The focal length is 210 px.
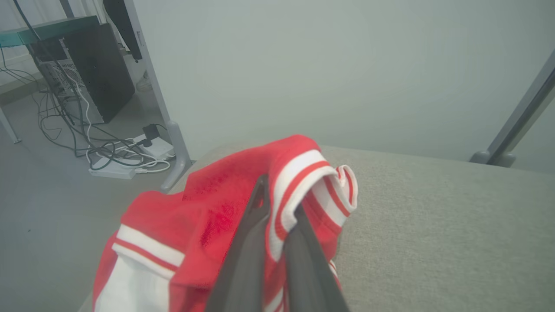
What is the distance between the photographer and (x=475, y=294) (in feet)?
0.57

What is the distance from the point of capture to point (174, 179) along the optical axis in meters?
0.76

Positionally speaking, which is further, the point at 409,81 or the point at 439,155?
the point at 439,155

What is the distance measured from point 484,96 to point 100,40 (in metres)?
1.82

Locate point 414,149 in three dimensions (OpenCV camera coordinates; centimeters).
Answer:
(39.2, -4.9, 60.4)

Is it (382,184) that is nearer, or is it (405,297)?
(405,297)

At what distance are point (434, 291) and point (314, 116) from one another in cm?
49.2

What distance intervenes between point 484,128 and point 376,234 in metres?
0.56

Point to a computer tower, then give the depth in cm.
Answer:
(103, 64), 124.1 cm

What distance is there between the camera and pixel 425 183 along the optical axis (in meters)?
0.29

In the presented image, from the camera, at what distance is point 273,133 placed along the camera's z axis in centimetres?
65.9

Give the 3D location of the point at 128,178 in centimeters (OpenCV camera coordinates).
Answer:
(-61.2, 4.8, 86.4)

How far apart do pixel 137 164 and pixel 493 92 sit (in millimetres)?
1189

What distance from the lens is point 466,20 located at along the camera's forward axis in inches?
15.98

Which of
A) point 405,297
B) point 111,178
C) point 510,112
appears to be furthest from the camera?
point 111,178

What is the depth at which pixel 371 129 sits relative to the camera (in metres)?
0.59

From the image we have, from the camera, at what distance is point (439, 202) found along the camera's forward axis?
0.26 meters

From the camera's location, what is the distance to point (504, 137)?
53.7 centimetres
